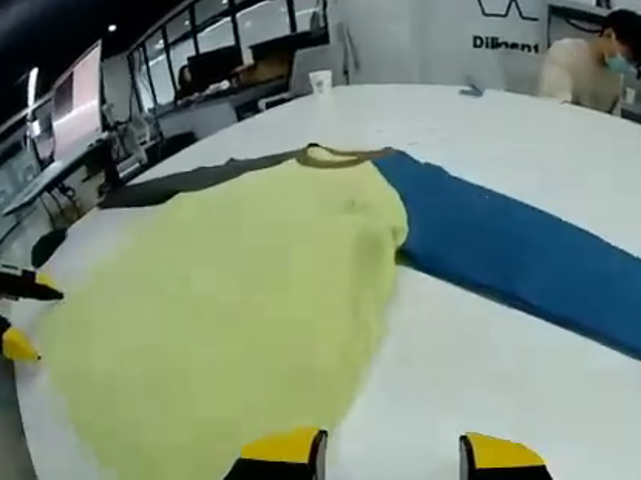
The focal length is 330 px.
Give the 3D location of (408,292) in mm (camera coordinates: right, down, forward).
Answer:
(56, 33, 201)

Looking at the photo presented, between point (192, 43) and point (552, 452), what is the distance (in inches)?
222.28

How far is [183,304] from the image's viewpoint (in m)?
0.239

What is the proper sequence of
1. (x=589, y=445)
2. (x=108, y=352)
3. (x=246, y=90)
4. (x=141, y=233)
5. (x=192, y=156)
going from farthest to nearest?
(x=246, y=90) → (x=192, y=156) → (x=141, y=233) → (x=108, y=352) → (x=589, y=445)

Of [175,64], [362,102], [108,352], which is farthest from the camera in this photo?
[175,64]

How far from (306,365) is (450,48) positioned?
9.076 feet

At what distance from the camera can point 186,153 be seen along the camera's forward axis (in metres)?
0.695

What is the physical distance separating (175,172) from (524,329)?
2.024 ft

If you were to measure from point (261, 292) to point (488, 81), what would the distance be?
266.6 cm

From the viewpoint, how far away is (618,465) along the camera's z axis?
0.073 metres

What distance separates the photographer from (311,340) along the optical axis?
0.184 metres

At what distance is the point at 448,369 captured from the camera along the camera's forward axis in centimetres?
14.8

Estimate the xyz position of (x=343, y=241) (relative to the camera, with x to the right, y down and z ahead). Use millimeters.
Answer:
(18, 1, 257)

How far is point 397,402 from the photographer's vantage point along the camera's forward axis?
14.1cm

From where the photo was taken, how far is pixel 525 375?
13.2 centimetres

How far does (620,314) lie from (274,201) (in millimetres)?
327

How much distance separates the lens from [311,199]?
33.0cm

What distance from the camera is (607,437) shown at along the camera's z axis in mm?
87

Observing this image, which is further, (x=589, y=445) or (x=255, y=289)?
(x=255, y=289)

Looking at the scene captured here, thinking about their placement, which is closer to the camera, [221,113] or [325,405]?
[325,405]

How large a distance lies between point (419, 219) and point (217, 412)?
0.685ft

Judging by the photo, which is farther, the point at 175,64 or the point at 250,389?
the point at 175,64

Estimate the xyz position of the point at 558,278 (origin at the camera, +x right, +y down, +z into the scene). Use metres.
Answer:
(0.159, 0.022, 0.177)
